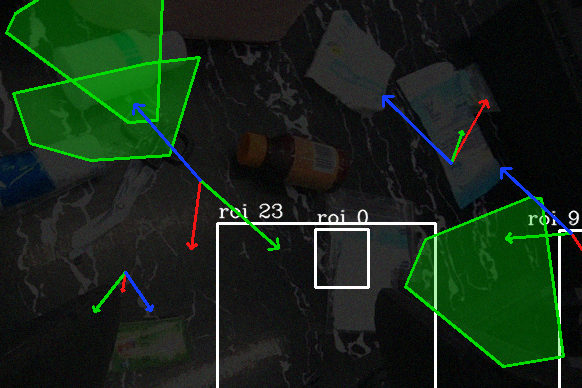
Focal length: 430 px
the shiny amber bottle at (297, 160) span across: 4.3 centimeters.
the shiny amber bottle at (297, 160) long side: 10.4 centimeters.
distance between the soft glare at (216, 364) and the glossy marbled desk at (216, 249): 9.6 centimeters.
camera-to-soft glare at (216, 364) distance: 35.6 centimeters.
